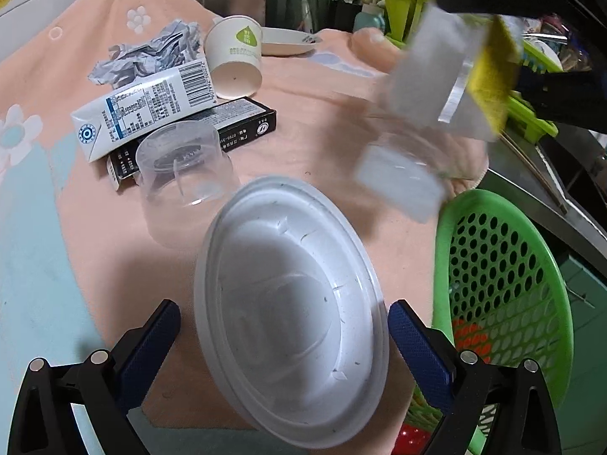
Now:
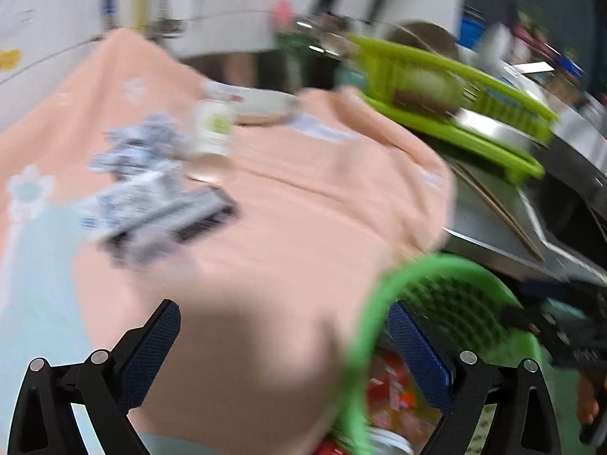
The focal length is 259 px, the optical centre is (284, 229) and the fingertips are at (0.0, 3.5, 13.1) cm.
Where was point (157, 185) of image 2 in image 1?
[178, 85]
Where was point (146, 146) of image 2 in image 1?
[159, 56]
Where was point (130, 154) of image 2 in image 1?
[140, 60]
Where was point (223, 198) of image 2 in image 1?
[258, 105]
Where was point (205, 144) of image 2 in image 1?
[230, 55]
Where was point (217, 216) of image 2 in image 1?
[255, 125]
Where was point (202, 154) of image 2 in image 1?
[227, 65]
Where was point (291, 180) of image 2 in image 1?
[330, 99]
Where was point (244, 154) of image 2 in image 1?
[271, 75]
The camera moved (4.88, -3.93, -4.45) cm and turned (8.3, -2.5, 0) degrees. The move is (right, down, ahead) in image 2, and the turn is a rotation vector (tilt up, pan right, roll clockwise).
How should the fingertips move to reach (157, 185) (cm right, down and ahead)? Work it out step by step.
Match in image 1: (178, 85)
Lens distortion: too large to triangulate
Depth ≈ 21.2 cm
Right of the camera ≈ -11.5 cm
Down from the camera ≈ -3.9 cm
Offset = (right, down, depth) − fingertips = (-11.5, -3.9, 21.2) − (0.0, 3.5, 13.1) = (-11.5, -7.4, 8.1) cm
Would closing now pinch that exact spot? no
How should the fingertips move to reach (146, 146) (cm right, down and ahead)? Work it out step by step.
Match in image 1: (159, 56)
Lens distortion: too large to triangulate
Depth ≈ 24.5 cm
Right of the camera ≈ -15.2 cm
Down from the camera ≈ -9.1 cm
Offset = (right, down, depth) − fingertips = (-15.2, -9.1, 24.5) − (0.0, 3.5, 13.1) = (-15.2, -12.6, 11.4) cm
Would closing now pinch that exact spot? no
